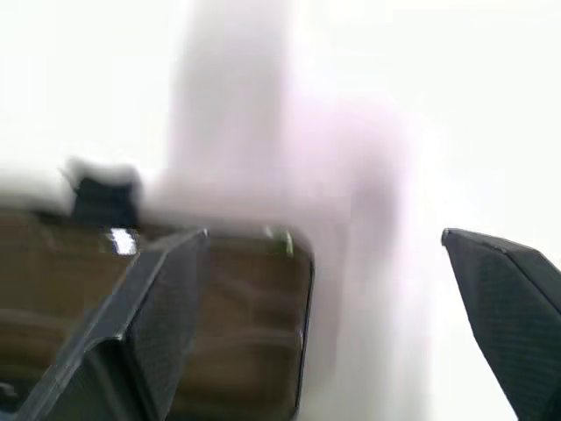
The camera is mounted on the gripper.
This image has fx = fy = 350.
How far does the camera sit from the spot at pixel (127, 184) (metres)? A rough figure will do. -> 0.15 m
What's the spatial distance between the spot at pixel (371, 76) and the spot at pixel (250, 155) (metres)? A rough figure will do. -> 0.06 m
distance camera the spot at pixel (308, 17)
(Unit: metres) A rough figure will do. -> 0.16 m
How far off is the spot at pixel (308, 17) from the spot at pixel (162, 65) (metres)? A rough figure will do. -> 0.07 m
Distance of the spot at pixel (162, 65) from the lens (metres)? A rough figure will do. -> 0.16 m
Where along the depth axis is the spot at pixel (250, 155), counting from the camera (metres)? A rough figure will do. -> 0.15 m
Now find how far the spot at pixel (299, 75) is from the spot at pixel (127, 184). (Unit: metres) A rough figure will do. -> 0.09 m
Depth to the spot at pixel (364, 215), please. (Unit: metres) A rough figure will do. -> 0.15 m
